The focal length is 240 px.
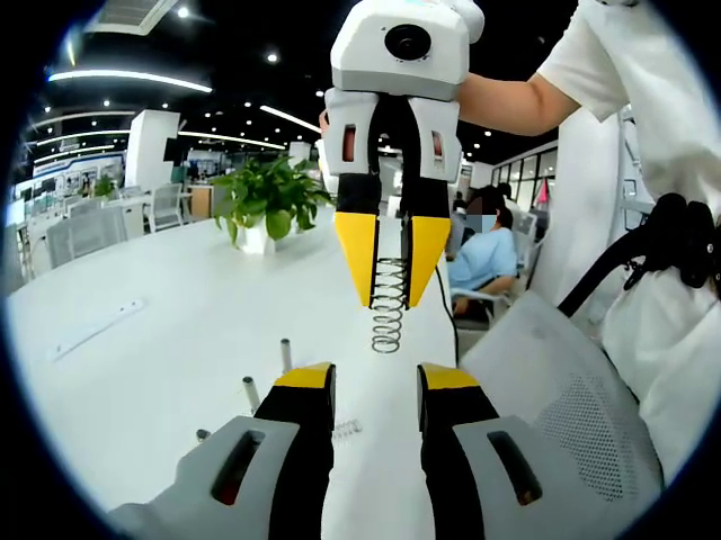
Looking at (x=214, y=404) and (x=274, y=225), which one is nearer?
(x=214, y=404)

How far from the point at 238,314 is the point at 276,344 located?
113 millimetres

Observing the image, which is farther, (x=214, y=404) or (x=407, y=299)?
(x=214, y=404)

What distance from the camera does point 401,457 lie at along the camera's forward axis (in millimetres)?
185

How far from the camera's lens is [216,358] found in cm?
26.7

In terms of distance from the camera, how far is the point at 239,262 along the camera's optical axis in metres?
0.592

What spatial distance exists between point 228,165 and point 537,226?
22.635ft

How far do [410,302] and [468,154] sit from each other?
6590 mm

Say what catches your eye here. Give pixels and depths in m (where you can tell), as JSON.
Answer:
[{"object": "potted plant", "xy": [266, 197], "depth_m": 0.581}, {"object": "held spring", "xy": [388, 311]}]

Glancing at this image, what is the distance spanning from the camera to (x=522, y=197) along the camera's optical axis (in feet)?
14.095

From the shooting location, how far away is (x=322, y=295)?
0.502 meters

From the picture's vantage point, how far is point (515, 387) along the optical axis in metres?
0.218

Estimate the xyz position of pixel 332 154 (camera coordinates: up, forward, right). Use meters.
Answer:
(0.057, 0.114, -0.020)

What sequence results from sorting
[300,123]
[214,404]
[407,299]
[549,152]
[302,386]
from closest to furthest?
[302,386] → [407,299] → [214,404] → [549,152] → [300,123]

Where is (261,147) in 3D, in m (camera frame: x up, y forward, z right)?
(3.225, 5.574, -3.020)

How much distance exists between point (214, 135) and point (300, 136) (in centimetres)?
244.9

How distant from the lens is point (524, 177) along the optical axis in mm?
4225

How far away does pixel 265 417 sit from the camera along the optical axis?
0.200 ft
